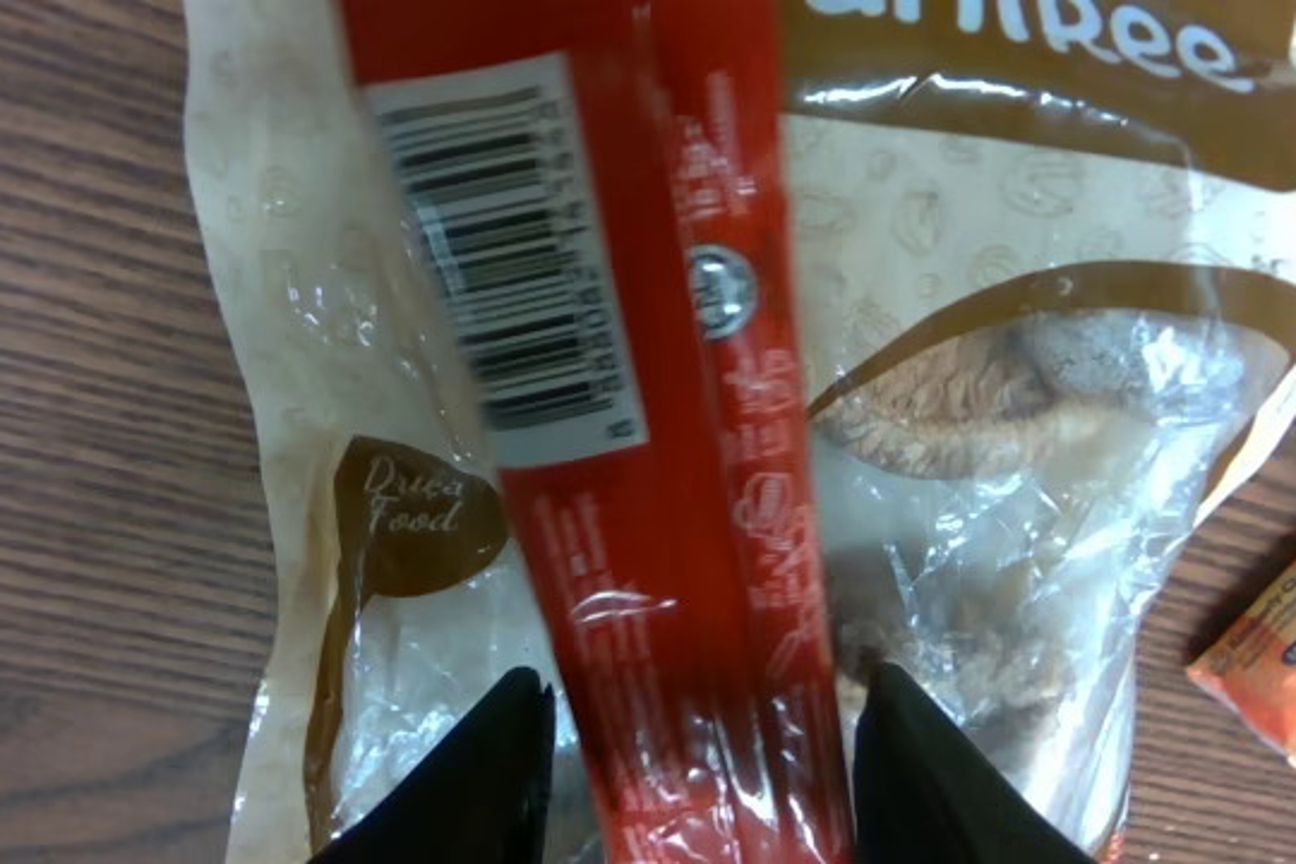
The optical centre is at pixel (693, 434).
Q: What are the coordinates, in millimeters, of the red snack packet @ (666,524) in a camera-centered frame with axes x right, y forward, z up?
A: (-2, 70, -8)
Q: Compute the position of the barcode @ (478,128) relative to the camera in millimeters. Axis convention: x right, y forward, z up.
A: (-16, 59, 23)
